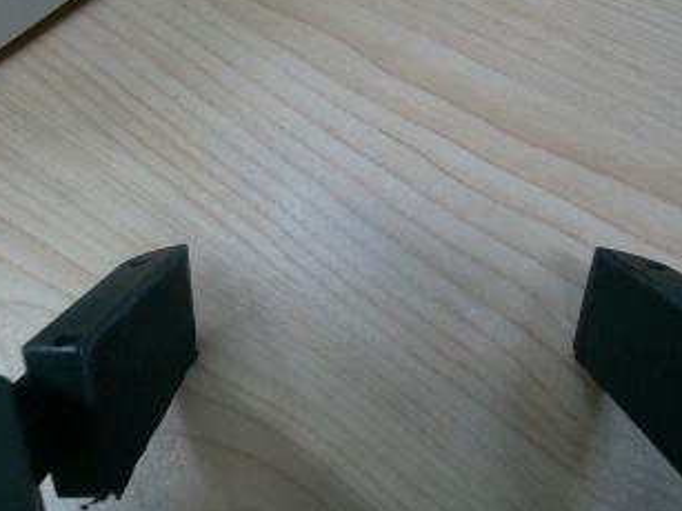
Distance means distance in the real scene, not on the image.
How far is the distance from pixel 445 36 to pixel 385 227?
7.0 centimetres

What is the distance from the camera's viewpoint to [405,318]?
10.4 centimetres

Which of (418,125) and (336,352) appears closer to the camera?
(336,352)

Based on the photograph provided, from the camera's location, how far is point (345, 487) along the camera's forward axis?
8.9 centimetres

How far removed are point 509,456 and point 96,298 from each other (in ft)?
0.25

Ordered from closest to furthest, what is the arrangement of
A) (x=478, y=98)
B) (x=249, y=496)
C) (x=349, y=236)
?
(x=249, y=496), (x=349, y=236), (x=478, y=98)

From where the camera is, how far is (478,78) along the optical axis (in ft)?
0.45

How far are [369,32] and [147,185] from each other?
0.264 feet

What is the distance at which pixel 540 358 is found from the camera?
10.0cm

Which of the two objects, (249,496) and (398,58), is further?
(398,58)

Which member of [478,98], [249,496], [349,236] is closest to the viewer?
[249,496]

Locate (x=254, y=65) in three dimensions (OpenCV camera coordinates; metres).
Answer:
(-0.025, -0.055, 0.139)

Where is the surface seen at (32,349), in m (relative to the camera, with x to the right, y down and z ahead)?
(-0.037, 0.011, 0.057)

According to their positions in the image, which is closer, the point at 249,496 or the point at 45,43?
the point at 249,496

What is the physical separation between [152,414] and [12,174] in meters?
0.09

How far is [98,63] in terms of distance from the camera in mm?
140

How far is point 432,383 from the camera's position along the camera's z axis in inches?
3.85

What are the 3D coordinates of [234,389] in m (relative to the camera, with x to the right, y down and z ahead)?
(-0.022, 0.027, 0.097)

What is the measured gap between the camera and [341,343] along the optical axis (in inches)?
4.01

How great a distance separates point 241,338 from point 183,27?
0.336ft

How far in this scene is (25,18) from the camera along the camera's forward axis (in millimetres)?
141

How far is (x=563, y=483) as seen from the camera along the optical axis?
8.9cm

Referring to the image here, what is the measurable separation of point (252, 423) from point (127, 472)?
1.22 inches
